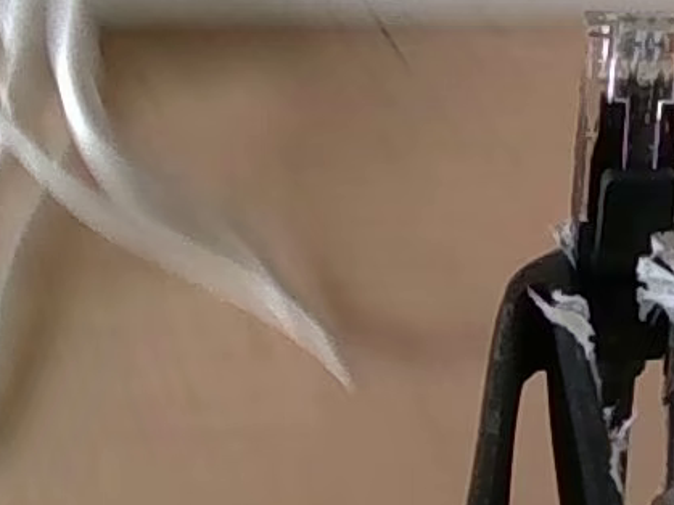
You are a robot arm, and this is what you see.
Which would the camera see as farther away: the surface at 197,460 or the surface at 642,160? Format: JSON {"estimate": "surface at 197,460"}
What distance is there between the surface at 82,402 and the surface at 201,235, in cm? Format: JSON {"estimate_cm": 3.7}
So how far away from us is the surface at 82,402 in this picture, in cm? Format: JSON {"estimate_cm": 19.6}
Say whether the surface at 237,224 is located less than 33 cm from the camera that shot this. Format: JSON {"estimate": true}
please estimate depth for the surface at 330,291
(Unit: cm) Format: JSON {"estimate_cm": 19.6}
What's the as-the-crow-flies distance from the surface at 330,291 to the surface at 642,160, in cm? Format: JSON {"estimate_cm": 8.9}
